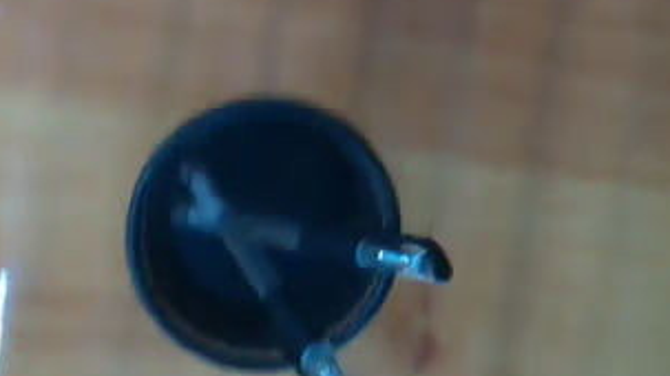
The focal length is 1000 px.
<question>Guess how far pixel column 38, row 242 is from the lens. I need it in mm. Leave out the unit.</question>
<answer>414</answer>
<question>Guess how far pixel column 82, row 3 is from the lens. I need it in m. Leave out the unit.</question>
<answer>0.407</answer>
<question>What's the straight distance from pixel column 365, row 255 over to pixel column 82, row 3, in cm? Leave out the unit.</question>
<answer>17.1</answer>
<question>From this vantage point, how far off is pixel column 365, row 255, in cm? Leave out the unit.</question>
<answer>32.1</answer>
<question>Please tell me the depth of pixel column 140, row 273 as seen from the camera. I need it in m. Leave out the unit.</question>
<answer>0.324</answer>
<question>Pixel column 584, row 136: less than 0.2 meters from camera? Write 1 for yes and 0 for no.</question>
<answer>0</answer>
